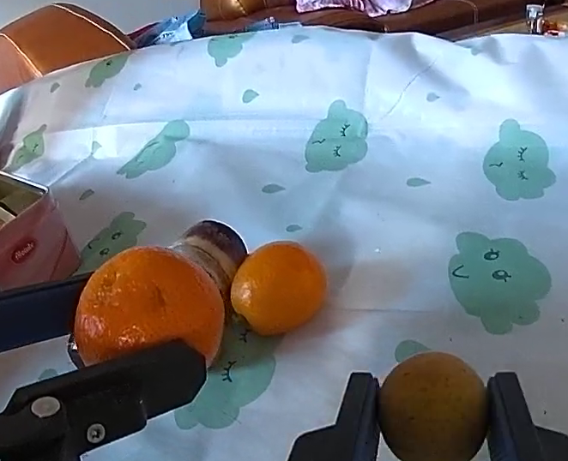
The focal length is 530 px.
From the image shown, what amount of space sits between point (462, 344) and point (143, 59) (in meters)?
0.388

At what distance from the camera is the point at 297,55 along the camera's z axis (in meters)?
0.385

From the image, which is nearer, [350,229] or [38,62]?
[350,229]

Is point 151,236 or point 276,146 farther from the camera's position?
point 276,146

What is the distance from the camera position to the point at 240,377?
0.201 m

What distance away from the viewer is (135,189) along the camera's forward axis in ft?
1.186

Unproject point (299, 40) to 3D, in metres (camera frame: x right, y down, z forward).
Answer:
(0.006, -0.145, 0.389)

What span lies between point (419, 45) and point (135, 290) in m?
0.295

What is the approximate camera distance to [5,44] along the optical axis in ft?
4.425

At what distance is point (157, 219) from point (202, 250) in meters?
0.103

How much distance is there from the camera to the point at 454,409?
99 mm

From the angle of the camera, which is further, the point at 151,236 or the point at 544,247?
the point at 151,236

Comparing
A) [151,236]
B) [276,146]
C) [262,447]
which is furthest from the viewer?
[276,146]

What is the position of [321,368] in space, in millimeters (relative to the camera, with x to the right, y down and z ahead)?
(13, 52, 194)

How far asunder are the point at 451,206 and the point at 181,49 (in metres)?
0.291

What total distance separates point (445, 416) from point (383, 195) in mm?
200

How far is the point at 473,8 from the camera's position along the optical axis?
2.470 meters

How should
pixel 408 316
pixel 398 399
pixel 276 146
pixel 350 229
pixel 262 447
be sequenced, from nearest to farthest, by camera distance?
1. pixel 398 399
2. pixel 262 447
3. pixel 408 316
4. pixel 350 229
5. pixel 276 146

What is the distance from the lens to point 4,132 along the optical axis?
0.511 m

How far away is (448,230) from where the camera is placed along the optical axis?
24.9cm

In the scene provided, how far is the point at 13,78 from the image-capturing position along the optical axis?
136.7cm

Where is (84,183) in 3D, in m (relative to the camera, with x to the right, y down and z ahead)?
(-0.157, -0.036, 0.389)

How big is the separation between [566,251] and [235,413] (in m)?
0.164
